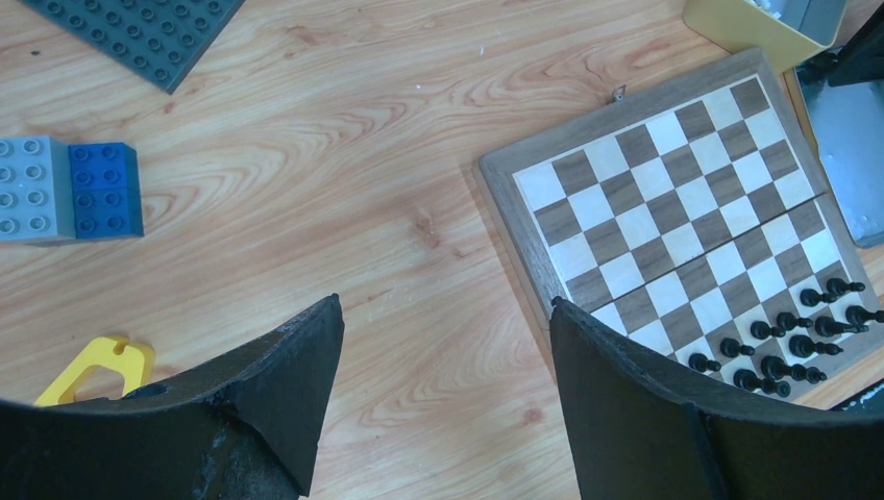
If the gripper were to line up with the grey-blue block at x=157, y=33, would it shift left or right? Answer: Pretty sure it's left.
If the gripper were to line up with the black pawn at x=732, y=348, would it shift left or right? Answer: Pretty sure it's right.
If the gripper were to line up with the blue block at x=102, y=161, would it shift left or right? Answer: Pretty sure it's left.
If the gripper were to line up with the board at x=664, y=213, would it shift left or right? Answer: Pretty sure it's right.
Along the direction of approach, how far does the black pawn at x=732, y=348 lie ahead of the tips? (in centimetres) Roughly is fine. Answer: 9 centimetres along the approach axis.
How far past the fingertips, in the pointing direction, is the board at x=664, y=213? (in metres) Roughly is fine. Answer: Around 0.18 metres forward.
